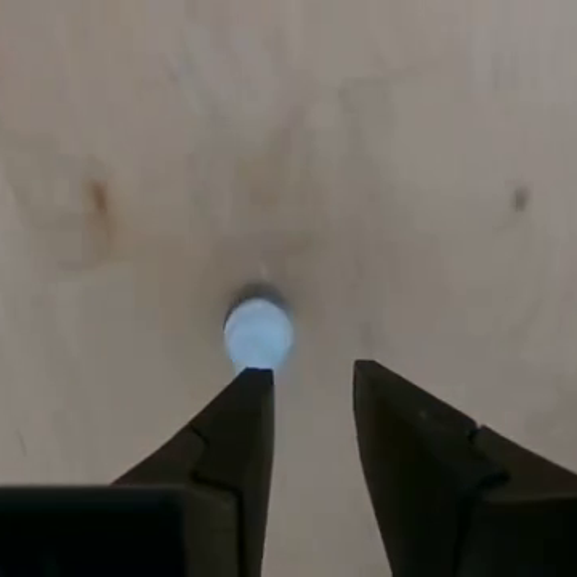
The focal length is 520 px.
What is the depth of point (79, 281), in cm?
16.2
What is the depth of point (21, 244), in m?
0.161
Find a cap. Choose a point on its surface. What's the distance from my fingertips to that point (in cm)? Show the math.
Where the fingertips would meet: pixel (314, 381), depth ≈ 10.9 cm
Cap: pixel (260, 334), depth ≈ 14.3 cm
Forward = object depth - fingertip depth = 14.3 - 10.9 = 3.4 cm
Right of the fingertips ≈ -1.2 cm
Down from the fingertips ≈ -0.7 cm
Straight-line distance = √(forward² + right² + down²) = √(3.4² + (-1.2)² + (-0.7)²) = 3.7 cm
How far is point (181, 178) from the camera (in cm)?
15.6
